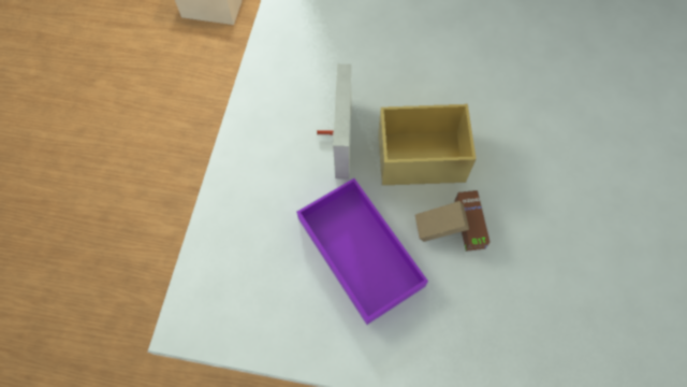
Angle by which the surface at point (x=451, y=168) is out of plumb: 0 deg
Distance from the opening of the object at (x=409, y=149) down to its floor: 79 millimetres
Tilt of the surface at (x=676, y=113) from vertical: 90 deg
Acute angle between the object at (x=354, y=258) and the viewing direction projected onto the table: 31 deg
